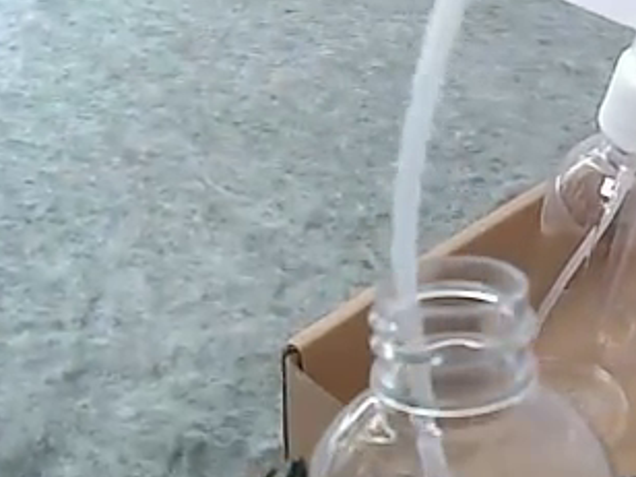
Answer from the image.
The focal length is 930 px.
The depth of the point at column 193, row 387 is 0.293m.
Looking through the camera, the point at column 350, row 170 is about 0.384m away.
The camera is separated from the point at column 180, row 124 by 0.403m.
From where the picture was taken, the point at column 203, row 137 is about 0.397m away.
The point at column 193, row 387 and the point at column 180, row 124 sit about 0.144m from each other.
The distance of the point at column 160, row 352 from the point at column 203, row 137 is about 0.121m.
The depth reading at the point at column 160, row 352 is 0.303m.
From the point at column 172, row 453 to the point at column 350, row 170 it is 0.151m.
